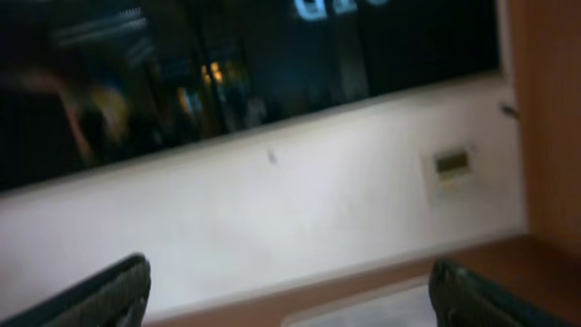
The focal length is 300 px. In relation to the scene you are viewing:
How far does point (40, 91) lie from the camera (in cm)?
63.5

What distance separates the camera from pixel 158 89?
0.65 m

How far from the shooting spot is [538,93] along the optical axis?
0.59 meters

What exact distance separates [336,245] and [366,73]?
41.7 centimetres

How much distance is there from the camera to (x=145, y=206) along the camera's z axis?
69.4cm

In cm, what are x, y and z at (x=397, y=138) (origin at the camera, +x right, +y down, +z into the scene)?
(25.5, -5.6, 68.7)

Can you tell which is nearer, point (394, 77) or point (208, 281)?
point (394, 77)

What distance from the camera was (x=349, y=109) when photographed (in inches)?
26.37

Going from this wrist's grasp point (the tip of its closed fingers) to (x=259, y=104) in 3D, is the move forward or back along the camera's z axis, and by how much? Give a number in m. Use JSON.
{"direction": "forward", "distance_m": 0.566}

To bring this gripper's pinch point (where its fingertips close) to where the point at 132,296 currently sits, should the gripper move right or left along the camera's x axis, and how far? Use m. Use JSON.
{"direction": "left", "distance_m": 0.045}

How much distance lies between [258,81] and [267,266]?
44.8cm

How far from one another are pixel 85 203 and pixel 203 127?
33.4cm

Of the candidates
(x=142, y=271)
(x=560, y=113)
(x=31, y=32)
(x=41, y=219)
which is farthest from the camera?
(x=41, y=219)

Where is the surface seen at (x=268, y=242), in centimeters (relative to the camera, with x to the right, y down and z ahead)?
(-4.8, 19.8, 72.5)

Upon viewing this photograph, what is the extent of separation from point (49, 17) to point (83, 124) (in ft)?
0.74

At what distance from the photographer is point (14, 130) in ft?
2.12

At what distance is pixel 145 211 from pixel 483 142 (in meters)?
0.82

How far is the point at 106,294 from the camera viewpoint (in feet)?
0.24

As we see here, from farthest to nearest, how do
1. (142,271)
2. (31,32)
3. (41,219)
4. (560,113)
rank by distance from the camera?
(41,219) > (31,32) > (560,113) > (142,271)

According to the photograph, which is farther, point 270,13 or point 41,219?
point 41,219

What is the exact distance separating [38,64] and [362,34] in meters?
0.70

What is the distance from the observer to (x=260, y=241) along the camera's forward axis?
72.3cm

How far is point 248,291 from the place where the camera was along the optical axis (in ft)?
2.45

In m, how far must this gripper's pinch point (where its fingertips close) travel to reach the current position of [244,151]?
0.60

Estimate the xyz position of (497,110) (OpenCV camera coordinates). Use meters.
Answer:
(0.489, -0.122, 0.682)

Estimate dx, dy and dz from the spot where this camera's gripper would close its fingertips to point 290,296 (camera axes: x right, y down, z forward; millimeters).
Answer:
(5, 287, 611)

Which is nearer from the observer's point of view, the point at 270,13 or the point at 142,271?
the point at 142,271
